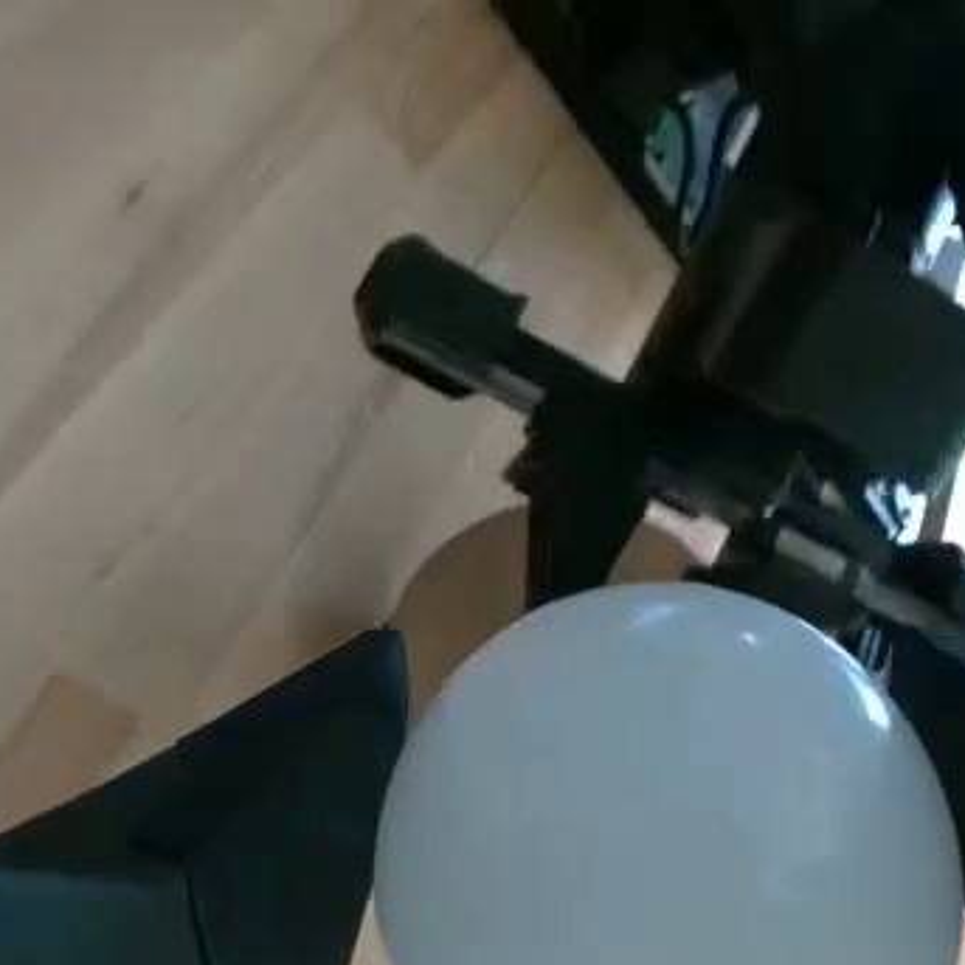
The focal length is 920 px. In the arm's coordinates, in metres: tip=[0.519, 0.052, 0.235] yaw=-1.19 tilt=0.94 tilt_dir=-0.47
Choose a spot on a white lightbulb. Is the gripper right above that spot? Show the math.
White lightbulb: at (668, 803)
Where the gripper would land: (658, 664)
Gap right in the picture: about -0.016 m
Gap up in the picture: about -0.014 m
Picture right, in the arm's axes = (cos(yaw), sin(yaw)) = (cos(-1.19), sin(-1.19)) = (0.372, -0.928)
Picture up, in the arm's axes = (-sin(yaw), cos(yaw)) = (0.928, 0.372)
Move = gap right * picture right + gap up * picture up = -0.016 * (0.372, -0.928) + (-0.014) * (0.928, 0.372) = (-0.019, 0.010) m
Goal = tip + move = (0.519, 0.052) + (-0.019, 0.010) = (0.500, 0.062) m
Distance to move = sqrt((-0.019)^2 + 0.010^2) = 0.021 m
Lined up (within 0.02 m)? 0.021 >= 0.02, so no
